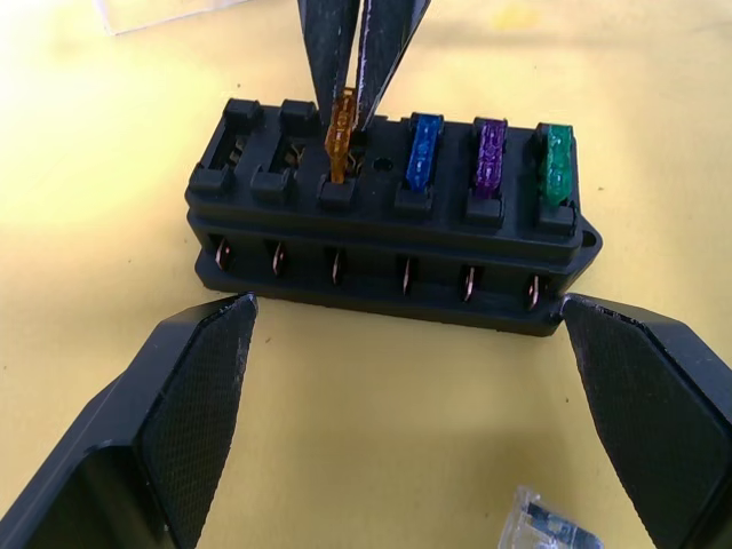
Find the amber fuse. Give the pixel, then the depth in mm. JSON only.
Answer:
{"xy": [341, 136], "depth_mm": 102}

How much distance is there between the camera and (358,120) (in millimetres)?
106

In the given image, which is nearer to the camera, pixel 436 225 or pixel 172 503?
pixel 172 503

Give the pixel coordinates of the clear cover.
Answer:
[154, 13]

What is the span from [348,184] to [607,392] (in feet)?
0.219

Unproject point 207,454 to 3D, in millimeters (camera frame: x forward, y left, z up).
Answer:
(74, 26, -30)

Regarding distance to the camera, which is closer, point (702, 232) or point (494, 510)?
point (494, 510)

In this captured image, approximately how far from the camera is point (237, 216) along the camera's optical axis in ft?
0.355

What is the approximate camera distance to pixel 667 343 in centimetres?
6.9

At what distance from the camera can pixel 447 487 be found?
3.84 inches

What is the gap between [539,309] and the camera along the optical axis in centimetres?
11.1

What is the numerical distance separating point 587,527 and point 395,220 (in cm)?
7.4

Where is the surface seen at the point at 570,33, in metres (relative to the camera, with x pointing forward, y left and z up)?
(0.188, -0.085, 0.099)

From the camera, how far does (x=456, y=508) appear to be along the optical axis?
0.312ft

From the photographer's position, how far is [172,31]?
19.7 cm

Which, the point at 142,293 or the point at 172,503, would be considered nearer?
the point at 172,503

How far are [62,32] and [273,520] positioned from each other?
0.731 feet

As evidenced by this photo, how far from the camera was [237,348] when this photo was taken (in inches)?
3.53
